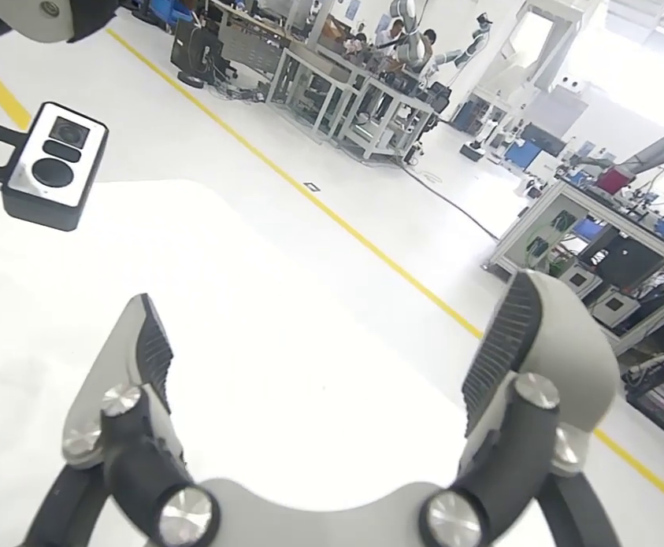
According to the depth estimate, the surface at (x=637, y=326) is 270 centimeters from the camera.
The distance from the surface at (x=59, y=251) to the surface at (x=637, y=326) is 349 centimeters.
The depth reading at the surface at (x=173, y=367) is 42 centimeters.
